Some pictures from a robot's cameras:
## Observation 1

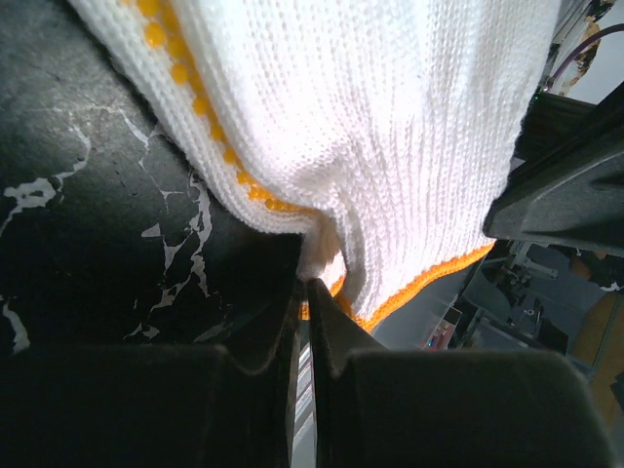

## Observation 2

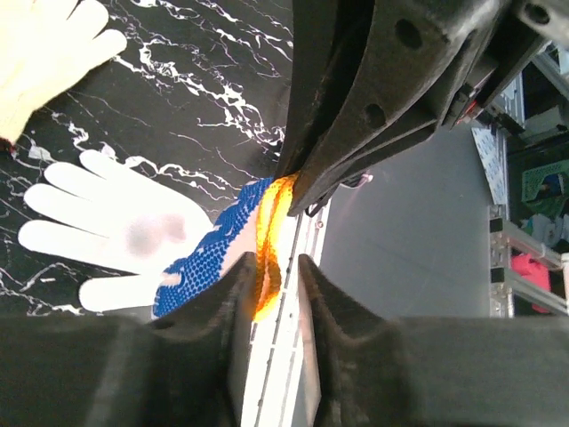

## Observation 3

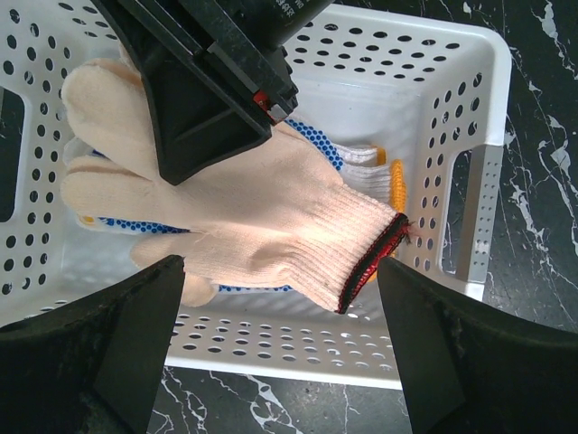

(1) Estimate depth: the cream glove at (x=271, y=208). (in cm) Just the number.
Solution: 22
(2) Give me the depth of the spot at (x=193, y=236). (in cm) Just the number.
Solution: 23
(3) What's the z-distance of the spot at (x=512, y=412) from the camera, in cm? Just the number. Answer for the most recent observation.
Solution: 6
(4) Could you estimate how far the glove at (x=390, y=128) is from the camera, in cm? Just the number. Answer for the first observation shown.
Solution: 10
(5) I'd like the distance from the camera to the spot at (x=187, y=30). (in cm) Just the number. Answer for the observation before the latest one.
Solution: 46
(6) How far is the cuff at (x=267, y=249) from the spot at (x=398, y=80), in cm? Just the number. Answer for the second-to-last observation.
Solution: 9
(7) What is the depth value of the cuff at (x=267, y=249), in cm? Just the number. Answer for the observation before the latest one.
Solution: 15
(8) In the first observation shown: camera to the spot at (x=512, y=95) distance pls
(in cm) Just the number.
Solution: 12
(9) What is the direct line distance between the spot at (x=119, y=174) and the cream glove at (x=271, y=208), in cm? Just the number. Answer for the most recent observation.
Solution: 10
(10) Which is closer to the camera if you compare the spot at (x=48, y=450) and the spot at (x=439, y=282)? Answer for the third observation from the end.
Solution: spot at (x=48, y=450)
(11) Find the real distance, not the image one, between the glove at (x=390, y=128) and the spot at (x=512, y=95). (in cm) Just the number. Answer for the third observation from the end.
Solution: 5
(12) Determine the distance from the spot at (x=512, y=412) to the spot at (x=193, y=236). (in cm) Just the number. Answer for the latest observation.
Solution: 20
